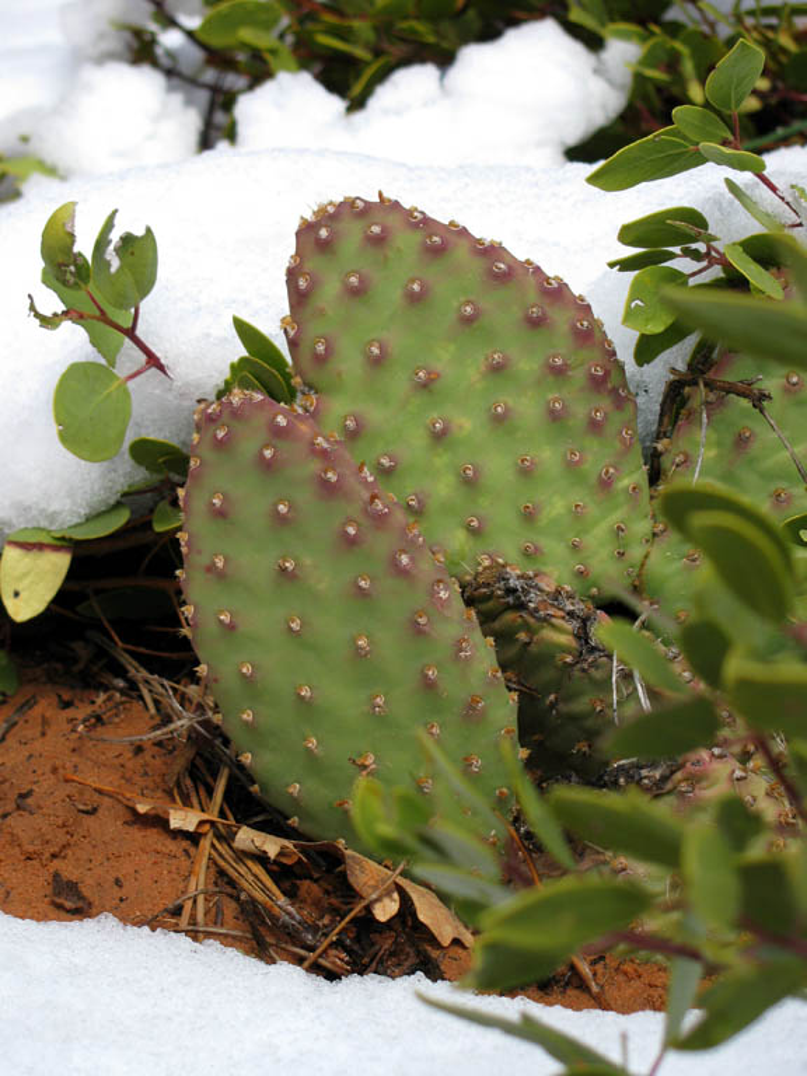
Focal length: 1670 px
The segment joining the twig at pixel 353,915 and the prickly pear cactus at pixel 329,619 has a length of 8.9 centimeters.
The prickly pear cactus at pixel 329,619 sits 50.3 centimeters from the camera.
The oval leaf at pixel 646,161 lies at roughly 55.9 centimeters from the camera.
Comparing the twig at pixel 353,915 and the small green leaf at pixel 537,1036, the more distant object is the twig.
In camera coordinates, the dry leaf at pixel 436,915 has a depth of 50.2 centimeters.
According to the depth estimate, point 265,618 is 50.6 centimeters from the camera.
